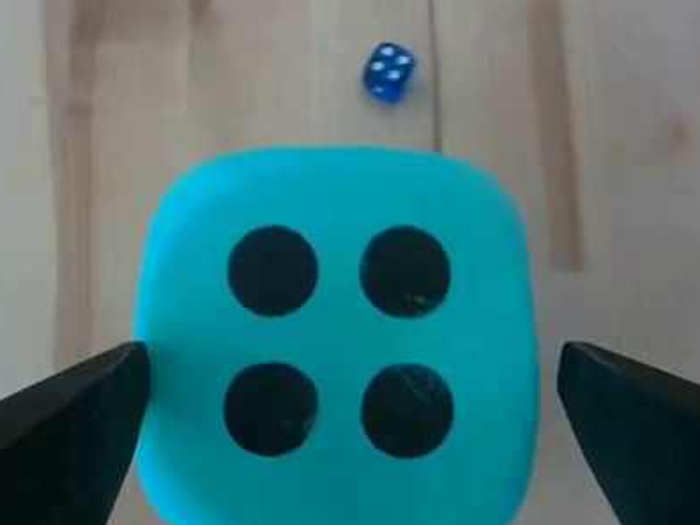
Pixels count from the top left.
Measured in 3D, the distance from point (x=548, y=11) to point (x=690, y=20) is 4.8 cm.
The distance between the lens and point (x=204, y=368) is 10.6 cm.
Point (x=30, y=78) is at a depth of 19.5 cm.
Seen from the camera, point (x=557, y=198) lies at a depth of 19.4 cm.
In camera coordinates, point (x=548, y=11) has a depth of 20.3 cm.
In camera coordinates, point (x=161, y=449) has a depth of 10.4 cm.
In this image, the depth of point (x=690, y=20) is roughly 20.4 cm.
